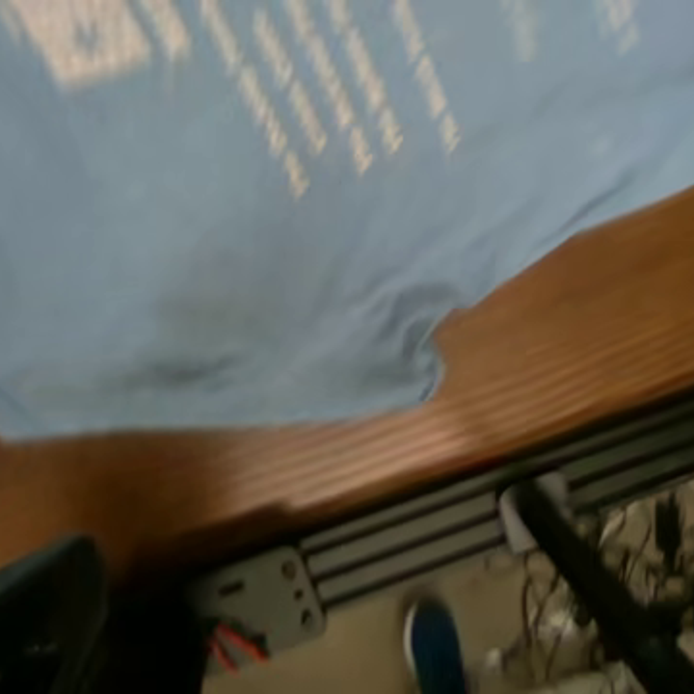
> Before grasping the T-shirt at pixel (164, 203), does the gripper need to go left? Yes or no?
yes
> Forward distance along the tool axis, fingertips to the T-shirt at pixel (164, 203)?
about 0.268 m
